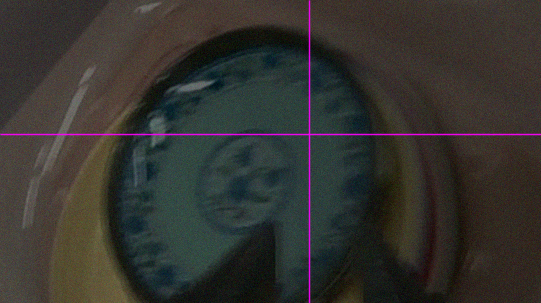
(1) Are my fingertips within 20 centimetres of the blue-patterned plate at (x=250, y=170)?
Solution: Yes.
